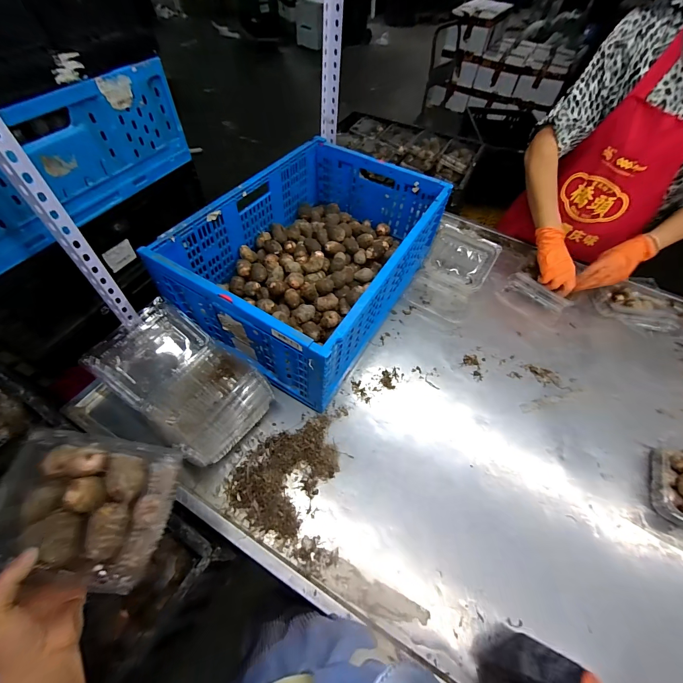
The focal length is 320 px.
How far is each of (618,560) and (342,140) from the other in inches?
57.07

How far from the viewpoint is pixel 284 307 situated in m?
0.702

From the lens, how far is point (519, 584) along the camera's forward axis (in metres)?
0.512

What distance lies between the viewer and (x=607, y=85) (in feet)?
2.325

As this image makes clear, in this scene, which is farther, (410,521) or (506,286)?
(506,286)

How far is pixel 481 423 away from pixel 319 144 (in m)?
0.813

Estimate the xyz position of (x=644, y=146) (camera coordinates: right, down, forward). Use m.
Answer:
(0.679, -0.436, 0.705)

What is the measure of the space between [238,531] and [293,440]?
0.164 meters

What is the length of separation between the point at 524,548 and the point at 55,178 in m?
1.088

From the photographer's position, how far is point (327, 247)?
2.568ft

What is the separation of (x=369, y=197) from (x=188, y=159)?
0.496 m

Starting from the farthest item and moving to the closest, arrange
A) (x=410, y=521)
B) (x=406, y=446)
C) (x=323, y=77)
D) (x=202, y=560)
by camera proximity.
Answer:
(x=323, y=77)
(x=406, y=446)
(x=410, y=521)
(x=202, y=560)

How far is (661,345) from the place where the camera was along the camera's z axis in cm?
77.1

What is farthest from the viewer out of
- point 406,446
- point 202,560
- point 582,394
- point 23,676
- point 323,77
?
point 323,77

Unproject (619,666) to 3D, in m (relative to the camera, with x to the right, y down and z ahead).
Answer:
(0.409, 0.477, 0.463)

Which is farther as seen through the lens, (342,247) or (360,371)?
(342,247)

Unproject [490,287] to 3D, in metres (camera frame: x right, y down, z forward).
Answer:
(0.406, -0.146, 0.858)

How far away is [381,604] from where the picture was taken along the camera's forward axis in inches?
18.94

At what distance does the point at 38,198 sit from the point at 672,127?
1157 mm

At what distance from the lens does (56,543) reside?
1.000ft

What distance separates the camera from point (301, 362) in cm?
52.4

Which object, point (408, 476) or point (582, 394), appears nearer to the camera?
point (408, 476)

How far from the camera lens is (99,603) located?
1.487 ft
